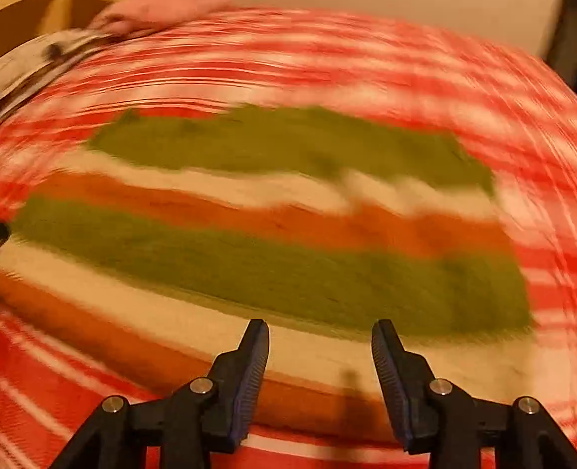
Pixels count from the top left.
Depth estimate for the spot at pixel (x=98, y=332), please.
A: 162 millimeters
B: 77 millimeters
A
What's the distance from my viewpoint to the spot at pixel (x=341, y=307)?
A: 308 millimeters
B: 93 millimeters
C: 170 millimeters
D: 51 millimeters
C
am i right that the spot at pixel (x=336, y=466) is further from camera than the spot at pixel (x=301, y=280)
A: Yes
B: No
B
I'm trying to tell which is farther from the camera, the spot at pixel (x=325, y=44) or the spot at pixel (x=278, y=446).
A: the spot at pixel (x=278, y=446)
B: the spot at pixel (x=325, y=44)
B
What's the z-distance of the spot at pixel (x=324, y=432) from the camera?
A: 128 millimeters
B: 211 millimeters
A
